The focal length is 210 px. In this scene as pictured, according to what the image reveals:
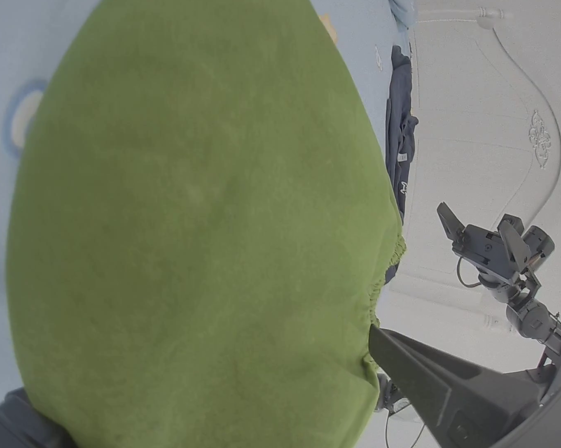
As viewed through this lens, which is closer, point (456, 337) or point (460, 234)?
point (460, 234)

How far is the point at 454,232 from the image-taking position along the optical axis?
26.0 centimetres

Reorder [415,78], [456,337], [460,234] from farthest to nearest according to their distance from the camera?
[415,78] > [456,337] > [460,234]

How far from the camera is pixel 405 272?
2.474ft

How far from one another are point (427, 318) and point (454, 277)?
0.610 feet

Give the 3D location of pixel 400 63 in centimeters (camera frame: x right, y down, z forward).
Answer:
(29.4, -38.8, 40.2)

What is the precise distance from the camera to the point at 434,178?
0.706 m

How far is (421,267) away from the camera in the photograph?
719 mm

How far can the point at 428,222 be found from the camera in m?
0.715

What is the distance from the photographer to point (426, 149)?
0.725m

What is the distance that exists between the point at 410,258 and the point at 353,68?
0.748 m

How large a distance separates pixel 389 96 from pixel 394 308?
74.5 centimetres

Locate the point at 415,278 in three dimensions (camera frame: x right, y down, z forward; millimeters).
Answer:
(520, 206, 729)

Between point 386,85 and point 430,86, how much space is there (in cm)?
63.0

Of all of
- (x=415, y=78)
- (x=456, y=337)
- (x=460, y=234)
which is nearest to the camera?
(x=460, y=234)

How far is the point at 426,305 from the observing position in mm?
694

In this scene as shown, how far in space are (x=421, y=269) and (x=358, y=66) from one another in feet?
2.489

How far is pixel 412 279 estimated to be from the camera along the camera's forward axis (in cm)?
73.7

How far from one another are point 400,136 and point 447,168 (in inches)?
14.39

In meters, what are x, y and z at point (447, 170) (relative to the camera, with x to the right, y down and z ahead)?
(0.632, -0.203, 0.677)

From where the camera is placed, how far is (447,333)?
633 mm

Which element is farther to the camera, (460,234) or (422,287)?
(422,287)
